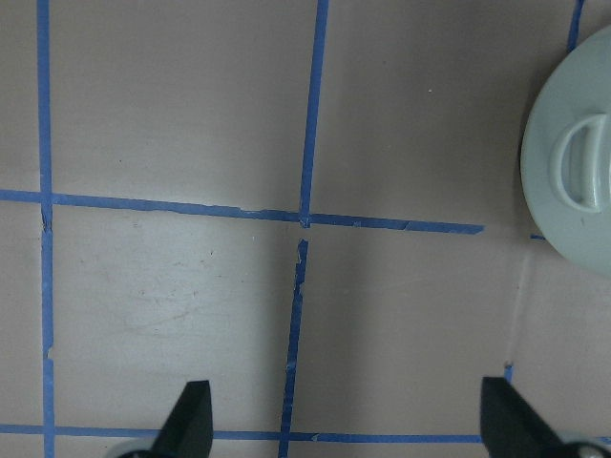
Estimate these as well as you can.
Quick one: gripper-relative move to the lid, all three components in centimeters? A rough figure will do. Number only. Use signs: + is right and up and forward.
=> [17, 11, 17]
